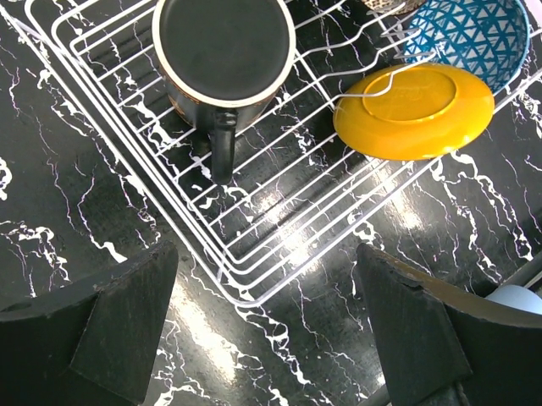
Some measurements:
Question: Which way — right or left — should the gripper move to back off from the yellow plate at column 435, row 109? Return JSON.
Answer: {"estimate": "left"}

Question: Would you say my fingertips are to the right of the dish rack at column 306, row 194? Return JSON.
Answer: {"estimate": false}

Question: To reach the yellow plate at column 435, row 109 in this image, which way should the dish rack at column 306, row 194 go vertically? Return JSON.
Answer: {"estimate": "up"}

